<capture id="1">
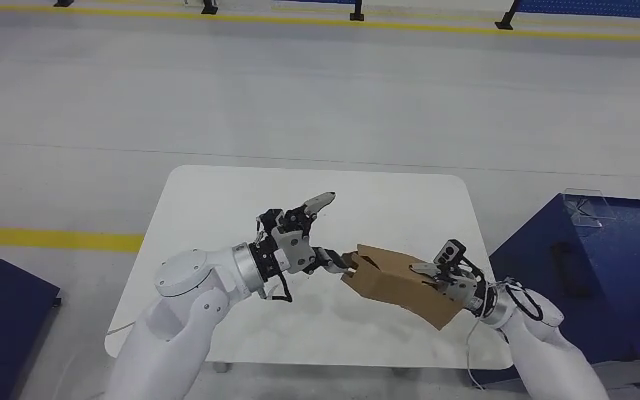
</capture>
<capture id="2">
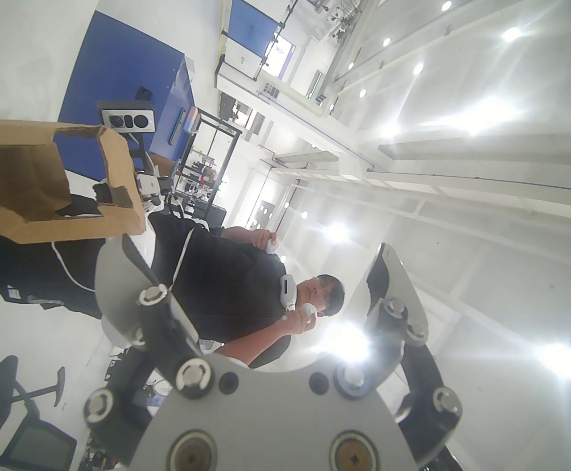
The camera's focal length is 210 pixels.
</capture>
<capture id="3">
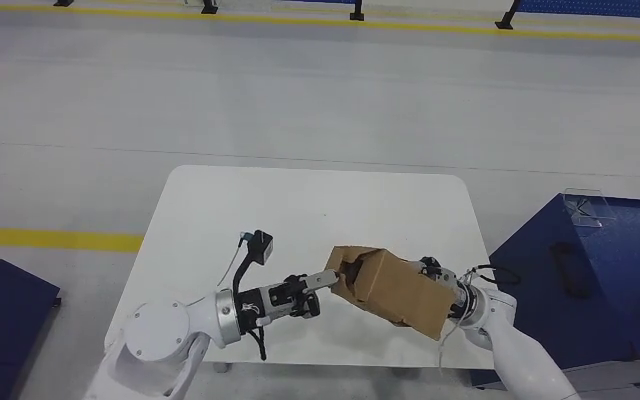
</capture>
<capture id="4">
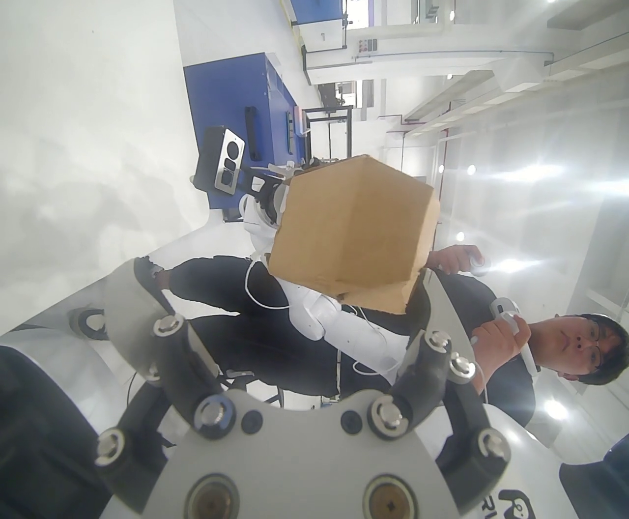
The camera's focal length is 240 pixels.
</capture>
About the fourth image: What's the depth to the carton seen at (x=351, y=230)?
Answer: Approximately 12 cm.
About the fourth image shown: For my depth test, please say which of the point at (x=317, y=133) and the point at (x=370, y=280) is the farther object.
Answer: The point at (x=317, y=133).
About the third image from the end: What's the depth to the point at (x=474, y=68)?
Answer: Approximately 321 cm.
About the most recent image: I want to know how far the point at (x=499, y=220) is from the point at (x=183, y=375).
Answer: Approximately 659 cm.
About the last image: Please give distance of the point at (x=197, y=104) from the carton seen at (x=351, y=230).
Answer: Approximately 74 cm.
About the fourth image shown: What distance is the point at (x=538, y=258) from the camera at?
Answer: Approximately 419 cm.
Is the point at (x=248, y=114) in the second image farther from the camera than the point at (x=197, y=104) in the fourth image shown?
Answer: Yep.
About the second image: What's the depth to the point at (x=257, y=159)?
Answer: Approximately 753 cm.
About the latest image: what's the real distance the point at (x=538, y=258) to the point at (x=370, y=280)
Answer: Approximately 599 cm.
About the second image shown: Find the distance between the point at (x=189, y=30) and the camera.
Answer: Approximately 263 cm.
